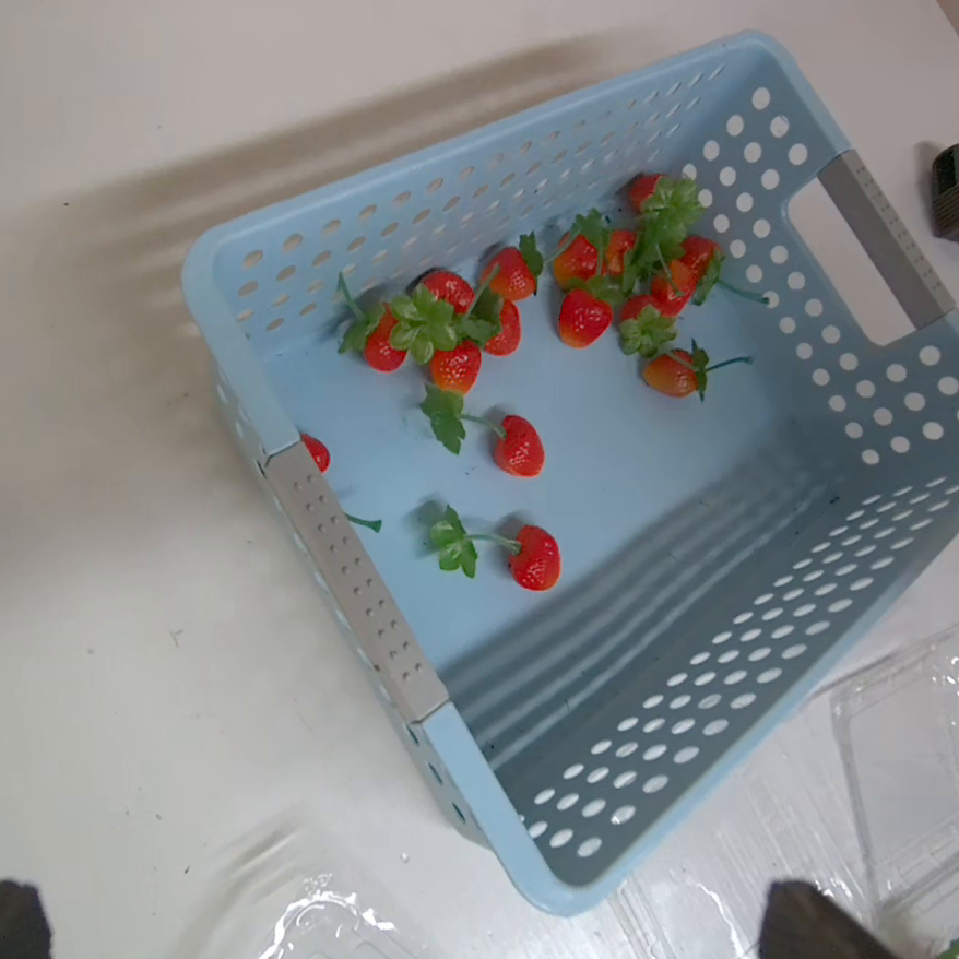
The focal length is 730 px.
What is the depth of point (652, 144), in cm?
35.4
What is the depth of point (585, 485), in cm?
33.1
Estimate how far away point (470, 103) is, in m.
0.373
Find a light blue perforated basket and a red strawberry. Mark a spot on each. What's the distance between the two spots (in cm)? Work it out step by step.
Light blue perforated basket: pixel (746, 518), depth: about 35.4 cm
Red strawberry: pixel (454, 367), depth: about 30.5 cm
Offset across the image: about 15.6 cm
Depth offset = 35.4 - 30.5 = 4.9 cm
Straight-line distance = sqrt(offset across the image^2 + depth offset^2) = sqrt(15.6^2 + 4.9^2) = 16.4 cm
